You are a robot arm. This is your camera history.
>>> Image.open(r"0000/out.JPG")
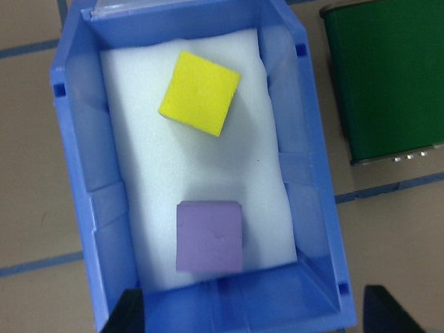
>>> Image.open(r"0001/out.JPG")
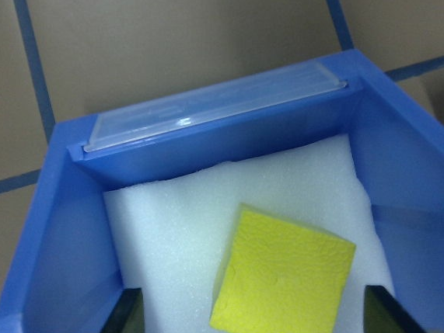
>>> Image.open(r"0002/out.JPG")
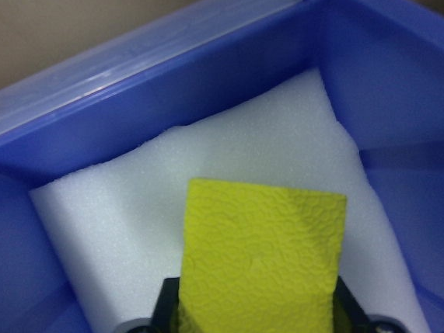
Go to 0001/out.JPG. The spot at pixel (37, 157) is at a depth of 0.270 m.
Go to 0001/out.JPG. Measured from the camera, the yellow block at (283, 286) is 0.185 m away.
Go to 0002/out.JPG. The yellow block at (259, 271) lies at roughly 0.134 m from the camera.
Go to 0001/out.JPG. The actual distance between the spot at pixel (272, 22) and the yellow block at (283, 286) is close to 0.195 m.
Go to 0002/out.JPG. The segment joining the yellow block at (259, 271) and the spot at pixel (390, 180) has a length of 0.093 m.
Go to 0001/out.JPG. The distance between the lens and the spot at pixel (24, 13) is 0.280 m.
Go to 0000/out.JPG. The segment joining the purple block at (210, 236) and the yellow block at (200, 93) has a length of 0.133 m.
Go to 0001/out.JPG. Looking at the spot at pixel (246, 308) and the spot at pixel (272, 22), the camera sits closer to the spot at pixel (246, 308).
